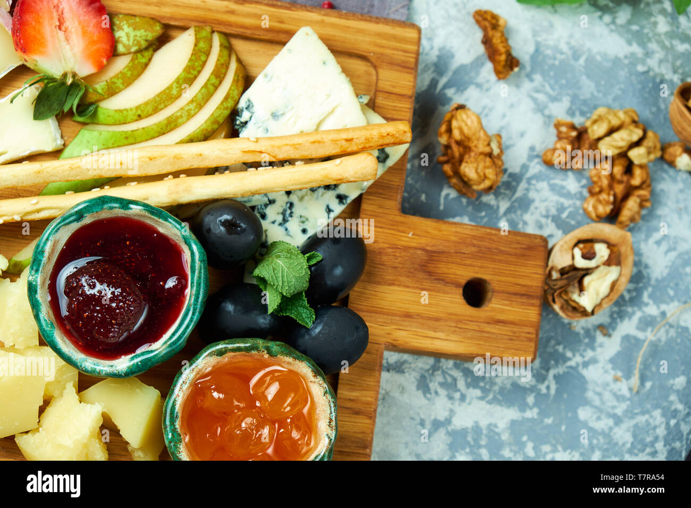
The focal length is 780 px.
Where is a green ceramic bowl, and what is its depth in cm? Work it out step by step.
Position in the image: (50, 256)
Opposite edges: (48, 227), (184, 344)
Span in pixels = sqrt((184 - 48)^2 + (344 - 227)^2) = 179 px
Real span ≈ 6.2 cm
Depth = focal length * real span / span in pixels = 780 * 6.2 / 179 = 27.0 cm
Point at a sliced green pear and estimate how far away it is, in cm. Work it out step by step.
Position in the image: (184, 130)
Opposite edges: (41, 194), (244, 86)
Span in pixels = sqrt((244 - 41)^2 + (194 - 86)^2) = 230 px
Real span ≈ 9.1 cm
Depth = focal length * real span / span in pixels = 780 * 9.1 / 230 = 30.9 cm
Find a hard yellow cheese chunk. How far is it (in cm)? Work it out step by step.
Position in the image: (66, 431)
Opposite edges: (19, 448), (102, 418)
Span in pixels = sqrt((102 - 19)^2 + (448 - 418)^2) = 88 px
Real span ≈ 3.2 cm
Depth = focal length * real span / span in pixels = 780 * 3.2 / 88 = 28.4 cm
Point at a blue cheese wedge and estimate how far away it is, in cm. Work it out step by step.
Position in the image: (314, 200)
Opposite edges: (264, 234), (407, 145)
Span in pixels = sqrt((407 - 264)^2 + (234 - 145)^2) = 168 px
Real span ≈ 6.8 cm
Depth = focal length * real span / span in pixels = 780 * 6.8 / 168 = 31.6 cm
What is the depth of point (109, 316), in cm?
26.9
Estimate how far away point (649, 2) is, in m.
0.379
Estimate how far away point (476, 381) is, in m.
0.371
